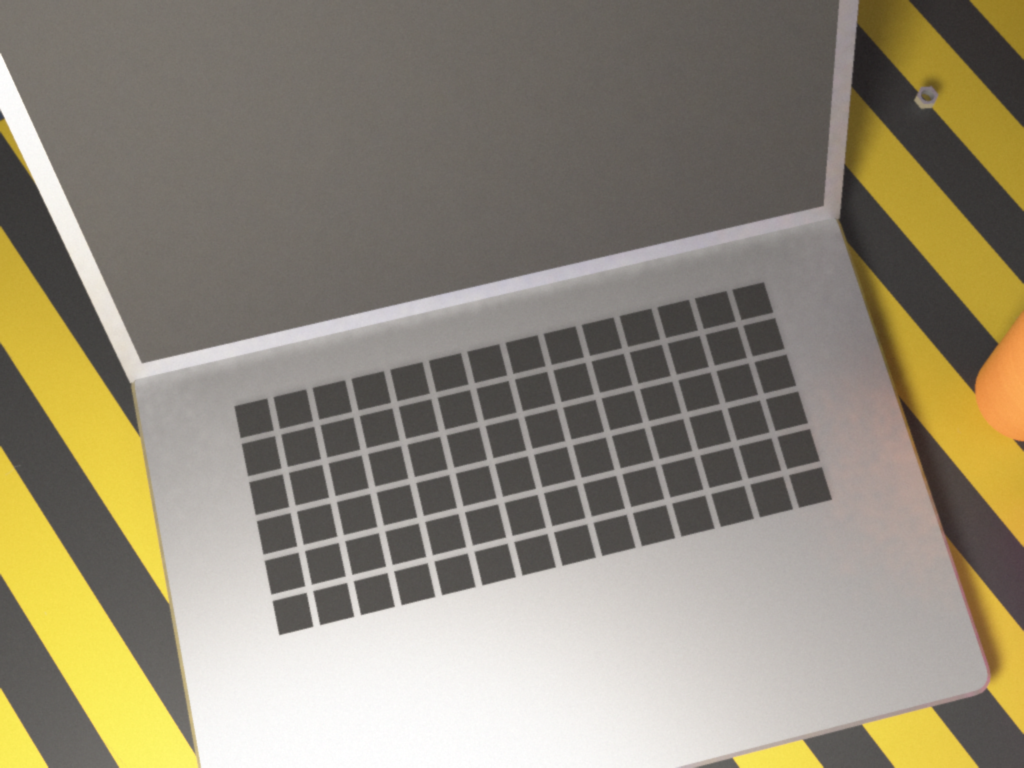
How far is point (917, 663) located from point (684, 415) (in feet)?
0.505

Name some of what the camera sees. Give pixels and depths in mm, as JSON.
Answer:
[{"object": "nut", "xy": [928, 92], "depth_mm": 703}]

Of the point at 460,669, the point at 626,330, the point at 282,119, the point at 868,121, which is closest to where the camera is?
the point at 282,119

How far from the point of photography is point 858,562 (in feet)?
2.057

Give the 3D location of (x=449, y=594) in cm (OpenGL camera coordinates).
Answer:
(-2.9, -9.7, -62.3)

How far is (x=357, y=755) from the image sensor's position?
0.604 meters

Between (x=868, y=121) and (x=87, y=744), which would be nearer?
(x=87, y=744)

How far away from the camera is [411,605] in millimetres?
622

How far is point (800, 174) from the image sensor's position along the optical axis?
0.648 m

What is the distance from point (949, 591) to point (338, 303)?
1.029ft

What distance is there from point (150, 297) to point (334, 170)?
0.348ft

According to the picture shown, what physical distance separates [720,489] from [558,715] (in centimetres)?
12.8

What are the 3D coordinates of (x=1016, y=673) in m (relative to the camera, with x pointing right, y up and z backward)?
(0.232, -0.133, -0.625)

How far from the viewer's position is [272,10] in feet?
1.734

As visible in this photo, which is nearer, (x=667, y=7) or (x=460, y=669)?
(x=667, y=7)

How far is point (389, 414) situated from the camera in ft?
2.118

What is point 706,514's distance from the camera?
63.2 centimetres

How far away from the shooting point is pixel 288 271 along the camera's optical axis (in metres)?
0.623
